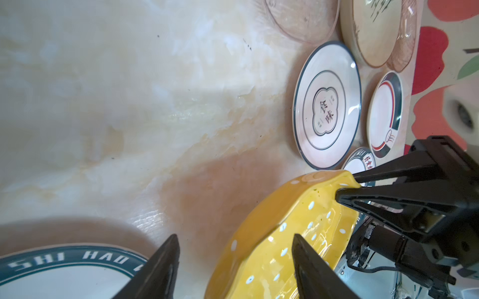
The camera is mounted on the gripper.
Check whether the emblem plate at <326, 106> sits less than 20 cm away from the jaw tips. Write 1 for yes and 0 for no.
0
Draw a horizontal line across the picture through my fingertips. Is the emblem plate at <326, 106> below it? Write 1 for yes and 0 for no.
0
